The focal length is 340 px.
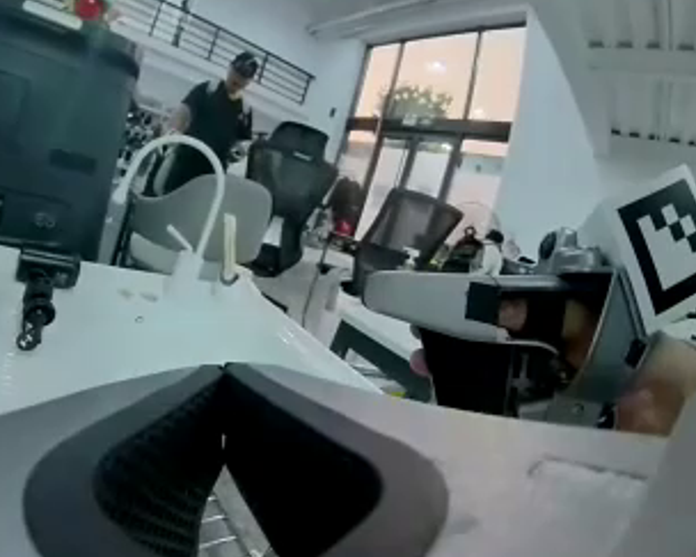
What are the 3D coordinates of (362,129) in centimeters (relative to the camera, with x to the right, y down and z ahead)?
(40.7, -286.9, 653.6)

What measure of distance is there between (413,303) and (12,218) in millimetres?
835

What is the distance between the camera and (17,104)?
43.5 centimetres

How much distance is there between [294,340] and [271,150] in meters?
1.21

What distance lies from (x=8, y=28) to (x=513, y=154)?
5.30m

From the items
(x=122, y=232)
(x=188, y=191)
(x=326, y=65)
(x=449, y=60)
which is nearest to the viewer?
(x=188, y=191)

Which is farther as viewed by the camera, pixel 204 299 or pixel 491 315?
pixel 204 299

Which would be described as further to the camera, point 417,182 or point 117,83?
point 417,182

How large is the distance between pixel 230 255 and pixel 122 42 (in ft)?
1.92

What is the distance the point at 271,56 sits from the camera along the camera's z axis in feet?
18.88

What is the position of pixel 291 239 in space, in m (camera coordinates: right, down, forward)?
(-0.309, -0.215, 1.952)

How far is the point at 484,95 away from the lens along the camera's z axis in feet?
16.95

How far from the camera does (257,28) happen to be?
5.35 metres

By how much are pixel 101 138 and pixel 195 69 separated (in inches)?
229.65

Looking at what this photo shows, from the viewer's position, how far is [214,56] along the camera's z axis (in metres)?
5.13

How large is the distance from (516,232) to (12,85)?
5046mm

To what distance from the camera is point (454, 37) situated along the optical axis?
17.419 ft

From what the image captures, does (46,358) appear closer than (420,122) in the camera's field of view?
Yes

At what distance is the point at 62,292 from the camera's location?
0.51 meters

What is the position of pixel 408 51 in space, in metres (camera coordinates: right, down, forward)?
(1.410, -4.153, 5.874)

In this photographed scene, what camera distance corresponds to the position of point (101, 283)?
60.0 centimetres

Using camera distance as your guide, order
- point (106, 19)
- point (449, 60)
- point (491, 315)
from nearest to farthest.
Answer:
point (491, 315) < point (106, 19) < point (449, 60)

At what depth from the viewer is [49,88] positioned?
475mm
